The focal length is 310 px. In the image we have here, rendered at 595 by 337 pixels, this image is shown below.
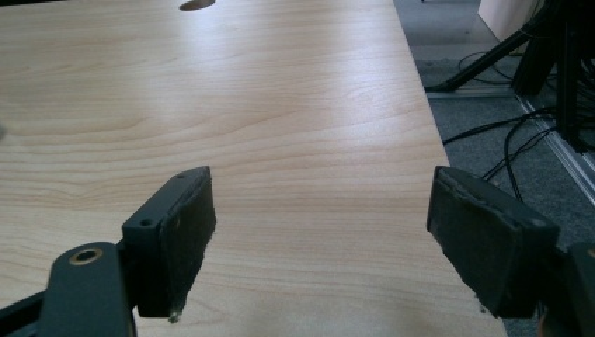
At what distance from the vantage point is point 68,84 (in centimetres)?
28.0

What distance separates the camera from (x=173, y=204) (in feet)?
0.24

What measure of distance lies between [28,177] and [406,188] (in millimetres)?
228

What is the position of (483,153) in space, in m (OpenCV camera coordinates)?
(0.671, -0.052, 1.092)

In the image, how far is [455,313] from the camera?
110 mm

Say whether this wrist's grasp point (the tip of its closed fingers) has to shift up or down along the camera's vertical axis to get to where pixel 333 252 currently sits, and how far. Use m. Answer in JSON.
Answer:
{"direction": "down", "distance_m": 0.030}

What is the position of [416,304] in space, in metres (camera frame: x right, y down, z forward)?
(0.045, 0.051, 0.114)

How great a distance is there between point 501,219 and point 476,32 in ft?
6.08

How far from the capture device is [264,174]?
17.0 centimetres

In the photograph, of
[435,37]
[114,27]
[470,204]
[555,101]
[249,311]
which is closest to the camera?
[470,204]

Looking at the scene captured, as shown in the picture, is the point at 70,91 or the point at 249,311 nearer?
the point at 249,311

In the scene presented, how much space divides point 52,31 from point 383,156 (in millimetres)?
468

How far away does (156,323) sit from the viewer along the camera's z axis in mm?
120

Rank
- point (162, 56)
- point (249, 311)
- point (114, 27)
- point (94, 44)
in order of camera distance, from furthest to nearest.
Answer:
point (114, 27) → point (94, 44) → point (162, 56) → point (249, 311)

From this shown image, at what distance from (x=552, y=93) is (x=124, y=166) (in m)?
1.60

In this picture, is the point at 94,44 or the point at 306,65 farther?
the point at 94,44

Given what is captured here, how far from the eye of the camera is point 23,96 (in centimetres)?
27.4

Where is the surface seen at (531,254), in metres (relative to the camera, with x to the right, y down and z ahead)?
(0.048, 0.018, 0.062)

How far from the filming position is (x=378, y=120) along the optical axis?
0.19 meters

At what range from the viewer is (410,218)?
0.14m

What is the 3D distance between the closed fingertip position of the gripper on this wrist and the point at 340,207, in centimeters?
4.1

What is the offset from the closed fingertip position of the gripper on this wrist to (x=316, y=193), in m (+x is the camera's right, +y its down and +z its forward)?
(0.001, 0.006, 0.045)

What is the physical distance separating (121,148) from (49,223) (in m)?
0.06

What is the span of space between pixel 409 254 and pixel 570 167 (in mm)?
1232

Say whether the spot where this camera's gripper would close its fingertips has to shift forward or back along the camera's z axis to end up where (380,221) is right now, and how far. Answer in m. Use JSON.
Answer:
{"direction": "forward", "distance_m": 0.029}

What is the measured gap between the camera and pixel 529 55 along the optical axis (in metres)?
1.16
